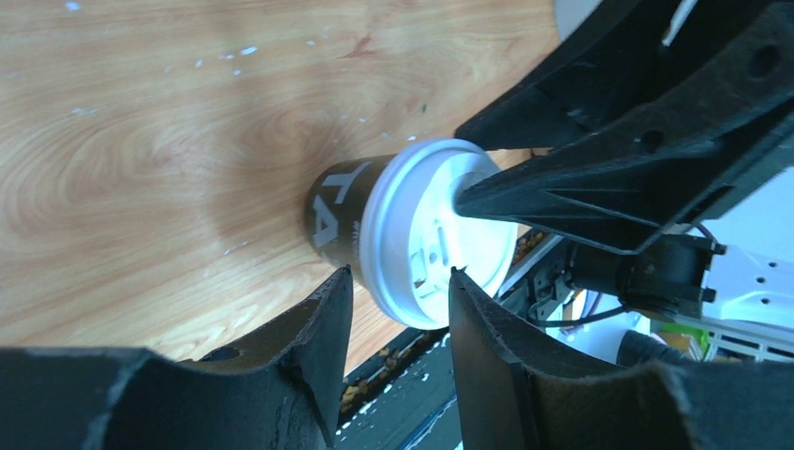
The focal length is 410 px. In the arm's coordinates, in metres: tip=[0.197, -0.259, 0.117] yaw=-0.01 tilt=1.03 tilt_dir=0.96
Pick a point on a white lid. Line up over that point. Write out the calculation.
White lid: pixel (420, 241)
Going straight down, the gripper lands at: (372, 269)
Error right in the image ≈ 0.015 m
Error up in the image ≈ 0.011 m
Image right, in the arm's axes = (cos(yaw), sin(yaw)) = (cos(-0.01), sin(-0.01)) = (1.000, -0.010)
Image up, in the arm's axes = (-sin(yaw), cos(yaw)) = (0.010, 1.000)
Move = error right * image right + error up * image up = 0.015 * (1.000, -0.010) + 0.011 * (0.010, 1.000) = (0.015, 0.011) m
Goal = tip + move = (0.197, -0.259) + (0.015, 0.011) = (0.212, -0.248) m
Distance to move = sqrt(0.015^2 + 0.011^2) = 0.019 m
Lined up to begin with (within 0.02 m)? 0.019 < 0.02, so yes
